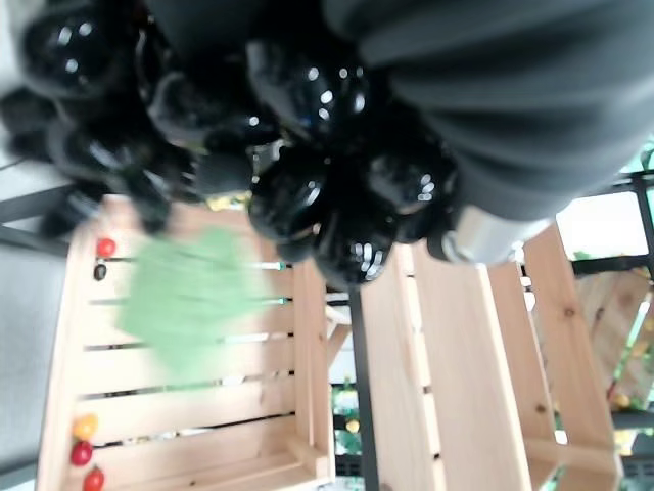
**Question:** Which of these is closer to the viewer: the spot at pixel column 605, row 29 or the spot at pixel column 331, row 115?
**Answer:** That would be the spot at pixel column 605, row 29.

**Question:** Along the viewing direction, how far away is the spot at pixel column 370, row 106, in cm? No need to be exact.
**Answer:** 7 cm or so.

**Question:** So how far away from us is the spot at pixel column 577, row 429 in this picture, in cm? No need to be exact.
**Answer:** It's about 50 cm away.

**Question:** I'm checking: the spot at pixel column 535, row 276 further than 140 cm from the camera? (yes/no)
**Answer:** No

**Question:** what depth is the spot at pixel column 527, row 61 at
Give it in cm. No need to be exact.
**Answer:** Estimated at 5 cm.

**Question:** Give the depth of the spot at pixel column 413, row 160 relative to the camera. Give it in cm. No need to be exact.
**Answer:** Approximately 7 cm.

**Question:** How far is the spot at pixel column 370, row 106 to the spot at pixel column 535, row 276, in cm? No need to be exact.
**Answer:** roughly 60 cm

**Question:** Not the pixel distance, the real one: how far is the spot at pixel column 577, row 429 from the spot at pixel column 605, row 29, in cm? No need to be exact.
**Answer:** Just about 64 cm.

